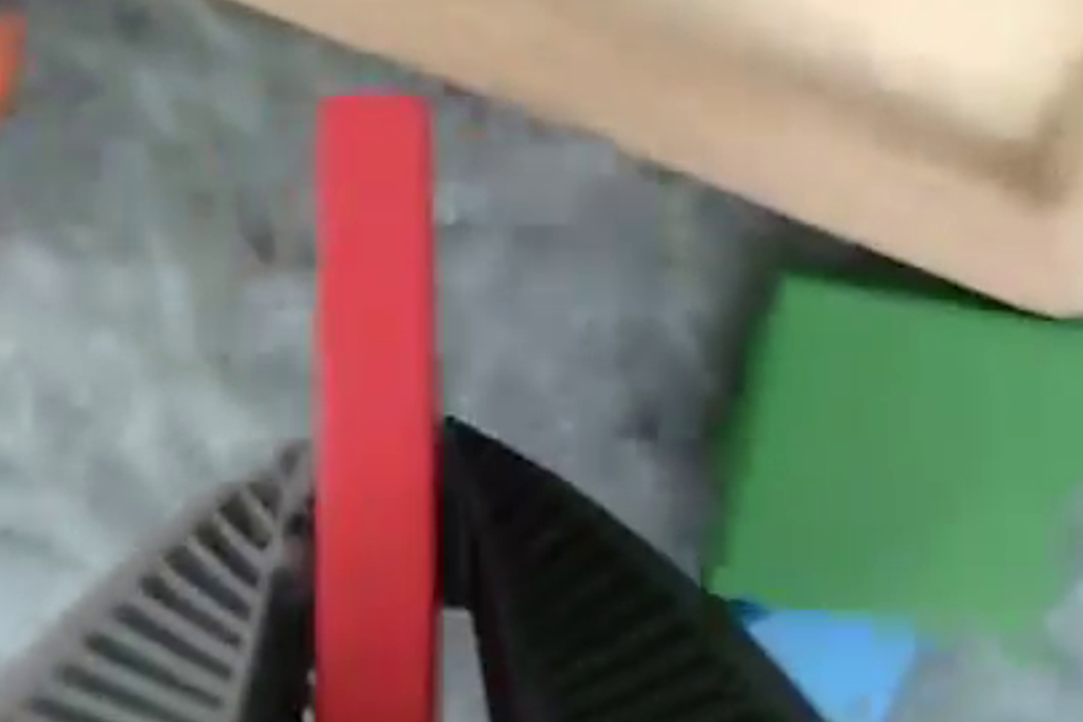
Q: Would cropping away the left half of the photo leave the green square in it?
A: yes
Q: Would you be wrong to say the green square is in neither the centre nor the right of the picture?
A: yes
